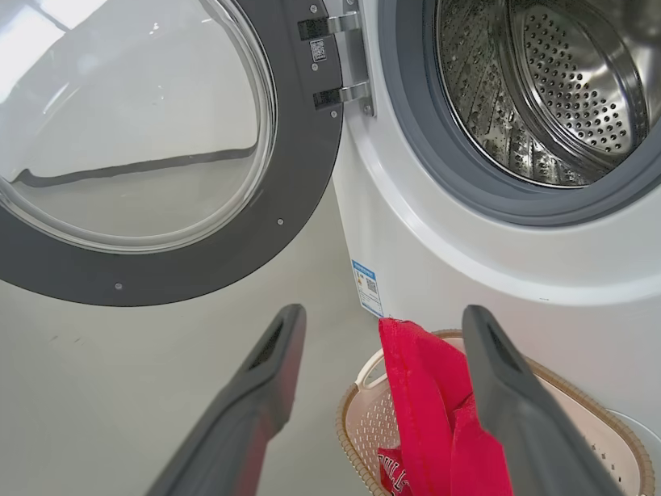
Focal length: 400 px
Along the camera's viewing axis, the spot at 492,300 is 45.2 centimetres out.
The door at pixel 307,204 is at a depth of 52.7 centimetres.
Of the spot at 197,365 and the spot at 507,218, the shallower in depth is the spot at 507,218.
